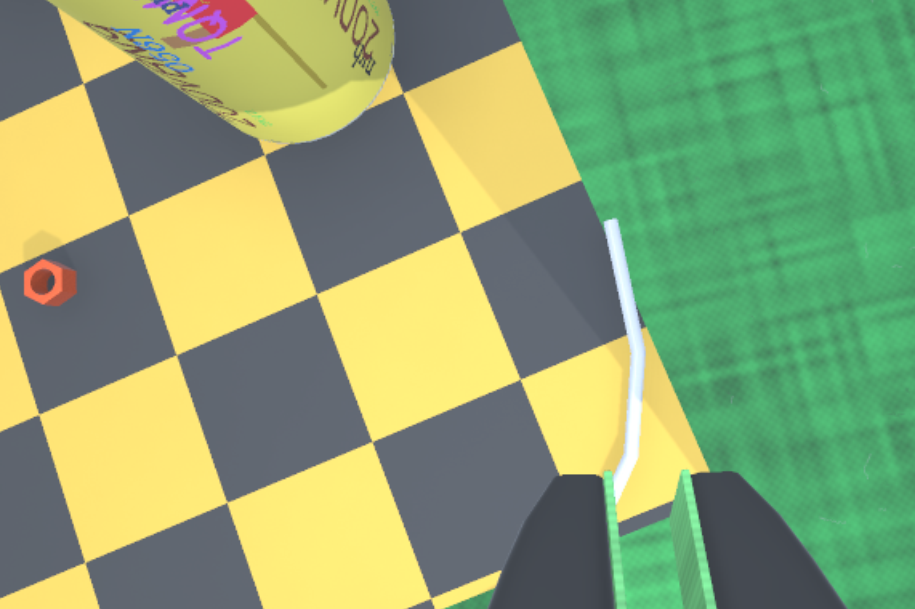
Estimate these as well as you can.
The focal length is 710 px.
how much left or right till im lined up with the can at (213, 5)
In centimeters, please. 8.4 centimeters to the left.
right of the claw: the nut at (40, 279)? No.
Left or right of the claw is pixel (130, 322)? Left.
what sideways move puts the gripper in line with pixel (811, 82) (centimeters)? 7.0 centimeters to the right.
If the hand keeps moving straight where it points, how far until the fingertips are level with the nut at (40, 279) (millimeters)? 113 millimeters.
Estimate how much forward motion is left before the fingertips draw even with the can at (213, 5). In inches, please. 3.7 inches.
